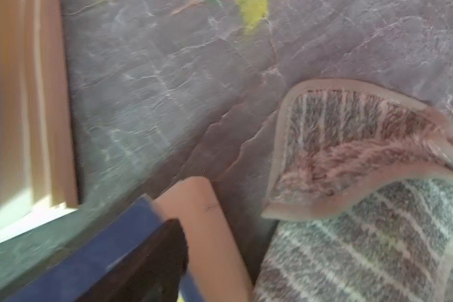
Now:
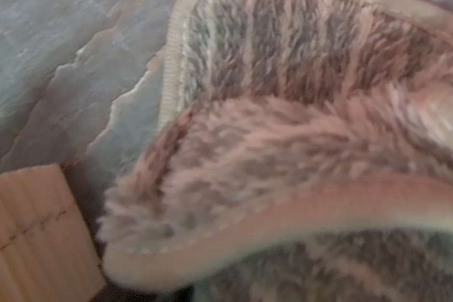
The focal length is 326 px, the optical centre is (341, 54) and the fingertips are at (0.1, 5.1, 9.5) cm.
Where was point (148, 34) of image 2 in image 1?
[263, 107]
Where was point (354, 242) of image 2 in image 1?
[404, 202]
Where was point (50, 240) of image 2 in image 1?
[213, 219]
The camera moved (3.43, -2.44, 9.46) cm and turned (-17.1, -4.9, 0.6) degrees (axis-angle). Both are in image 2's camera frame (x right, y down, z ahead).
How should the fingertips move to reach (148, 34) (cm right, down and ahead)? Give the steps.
Match in image 1: (263, 107)
Lens distortion: small
Corrected for the turn = (263, 107) rotated by (17.1, 4.9, -0.6) degrees = (292, 9)
Parallax in x = 292 - 148 = 144 px
Pixels from centre = 292 - 341 = -49 px
Depth = (focal length × move right - pixels from centre × move ahead) / parallax = (326 × 3.43 - (-49) × 9.46) / 144 = (1118.18 - (-463.54)) / 144 = 1581.72 / 144 = 11.0 cm
Right of the camera = (x - centre x) × depth / focal length = (148 - 341) × 11.0 / 326 = -6.5 cm
Down from the camera = (y - centre y) × depth / focal length = (34 - 54) × 11.0 / 326 = -0.7 cm
Offset = (right, down, depth) - fingertips = (-6.5, -0.7, 11.0) - (0.1, 5.1, 9.5) = (-6.6, -5.8, 1.5) cm
Between the fingers? no
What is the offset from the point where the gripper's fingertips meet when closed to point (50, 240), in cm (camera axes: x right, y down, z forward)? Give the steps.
Match in image 1: (213, 219)
Lens distortion: small
Corrected for the turn = (213, 219) rotated by (17.1, 4.9, -0.6) degrees = (256, 108)
Parallax in x = 256 - 50 = 206 px
Pixels from centre = 256 - 341 = -85 px
Depth = (focal length × move right - pixels from centre × move ahead) / parallax = (326 × 3.43 - (-85) × 9.46) / 206 = (1118.18 - (-804.1)) / 206 = 1922.28 / 206 = 9.3 cm
Right of the camera ≈ -8.3 cm
Down from the camera ≈ 5.0 cm
Offset = (right, down, depth) - fingertips = (-8.3, 5.0, 9.3) - (0.1, 5.1, 9.5) = (-8.4, -0.1, -0.2) cm
Between the fingers? no
